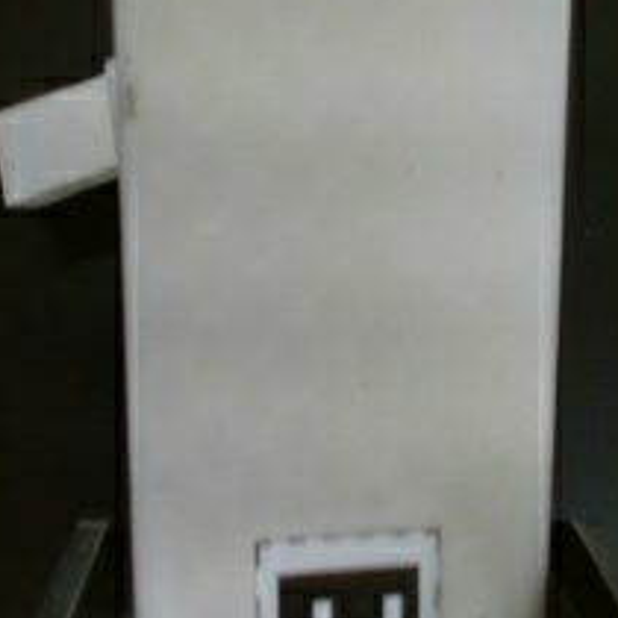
Q1. From the camera's point of view, which is nearer: the small white block seen at (57,145) or the surface at (22,466)? Tell me briefly.
A1. The small white block seen at (57,145) is nearer.

Q2. i need the depth for the surface at (107,110)
Tell me briefly.
A2. That's 7.4 inches.

Q3. What distance separates the surface at (7,504) from the camera? Tell me briefly.
A3. Maybe 8.7 inches.

Q4. How far from the camera would you say the surface at (116,304) is? Tell me briefly.
A4. It's roughly 8.8 inches from the lens.

Q5. Distance of the surface at (63,419) from the lens? Tell me briefly.
A5. About 8.8 inches.

